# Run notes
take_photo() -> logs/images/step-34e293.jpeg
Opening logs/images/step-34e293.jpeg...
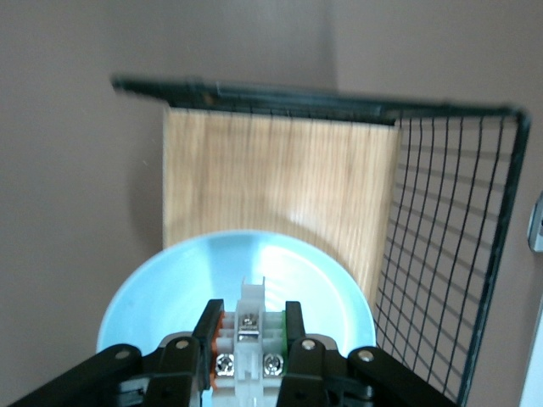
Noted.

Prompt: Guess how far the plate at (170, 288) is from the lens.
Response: 21.6 centimetres

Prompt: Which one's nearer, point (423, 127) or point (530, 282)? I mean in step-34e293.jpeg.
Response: Point (423, 127)

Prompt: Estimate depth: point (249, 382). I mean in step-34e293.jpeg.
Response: 12.0 centimetres

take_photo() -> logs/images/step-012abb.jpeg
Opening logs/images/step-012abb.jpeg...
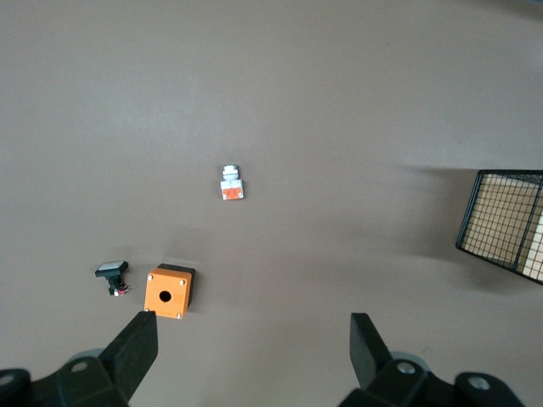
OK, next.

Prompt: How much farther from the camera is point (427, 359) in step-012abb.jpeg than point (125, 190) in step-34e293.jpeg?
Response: 31.1 centimetres

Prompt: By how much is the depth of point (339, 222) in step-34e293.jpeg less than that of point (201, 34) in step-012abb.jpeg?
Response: 36.6 centimetres

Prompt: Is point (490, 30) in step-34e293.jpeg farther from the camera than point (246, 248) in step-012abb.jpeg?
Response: No

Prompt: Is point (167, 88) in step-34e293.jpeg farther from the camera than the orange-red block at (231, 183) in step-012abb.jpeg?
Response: No

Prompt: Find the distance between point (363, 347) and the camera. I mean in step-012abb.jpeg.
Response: 12.6 centimetres

